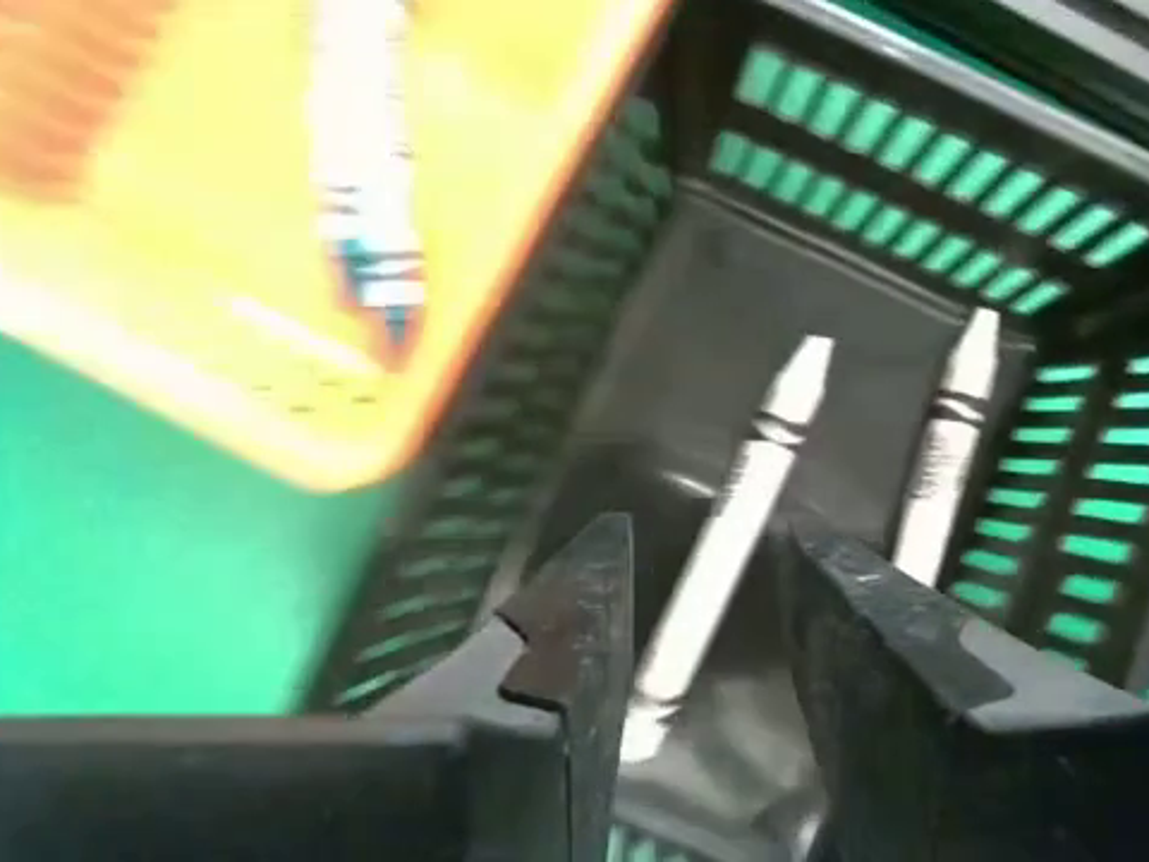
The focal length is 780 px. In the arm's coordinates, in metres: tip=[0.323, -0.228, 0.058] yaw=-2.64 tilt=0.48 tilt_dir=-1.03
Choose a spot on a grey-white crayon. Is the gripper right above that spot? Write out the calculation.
Grey-white crayon: pixel (731, 539)
Going straight down, the gripper lands at: (705, 542)
Offset right in the picture ≈ 0.005 m
Offset up in the picture ≈ 0.001 m
Picture right, in the arm's axes = (cos(yaw), sin(yaw)) = (cos(-2.64), sin(-2.64)) = (-0.877, -0.481)
Picture up, in the arm's axes = (-sin(yaw), cos(yaw)) = (0.481, -0.877)
Move = offset right × picture right + offset up × picture up = 0.005 × (-0.877, -0.481) + 0.001 × (0.481, -0.877) = (-0.004, -0.003) m
Target = tip + move = (0.323, -0.228) + (-0.004, -0.003) = (0.319, -0.231) m
Distance to move = √((-0.004)² + (-0.003)²) = 0.005 m
Lined up (within 0.02 m)? 0.005 < 0.02, so yes
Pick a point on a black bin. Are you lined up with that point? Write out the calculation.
Black bin: pixel (1133, 314)
Going straight down, the gripper lands at: (705, 542)
Offset right in the picture ≈ 0.080 m
Offset up in the picture ≈ 0.043 m
Picture right, in the arm's axes = (cos(yaw), sin(yaw)) = (cos(-2.64), sin(-2.64)) = (-0.877, -0.481)
Picture up, in the arm's axes = (-sin(yaw), cos(yaw)) = (0.481, -0.877)
Move = offset right × picture right + offset up × picture up = 0.080 × (-0.877, -0.481) + 0.043 × (0.481, -0.877) = (-0.049, -0.076) m
Target = tip + move = (0.323, -0.228) + (-0.049, -0.076) = (0.274, -0.304) m
Distance to move = √((-0.049)² + (-0.076)²) = 0.090 m
Lined up (within 0.02 m)? 0.090 ≥ 0.02, so no
